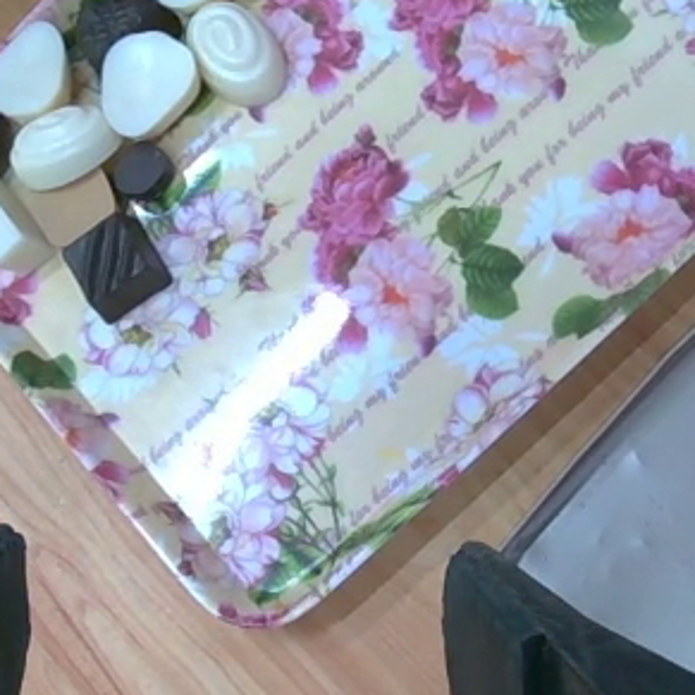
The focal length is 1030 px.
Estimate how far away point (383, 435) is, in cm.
30.5
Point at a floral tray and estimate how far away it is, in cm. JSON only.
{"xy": [583, 37], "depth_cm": 30.7}
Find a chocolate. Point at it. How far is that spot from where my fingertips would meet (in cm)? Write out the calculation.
Where the fingertips would meet: at (231, 556), depth ≈ 14.9 cm
Chocolate: at (118, 268), depth ≈ 32.0 cm
Ahead = object depth − fingertip depth = 32.0 − 14.9 = 17.1 cm
Right of the fingertips ≈ -4.2 cm
Down from the fingertips ≈ -6.9 cm
Straight-line distance = √(ahead² + right² + down²) = √(17.1² + (-4.2)² + (-6.9)²) = 18.9 cm
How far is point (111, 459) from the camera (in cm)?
32.0
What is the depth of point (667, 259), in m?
0.28
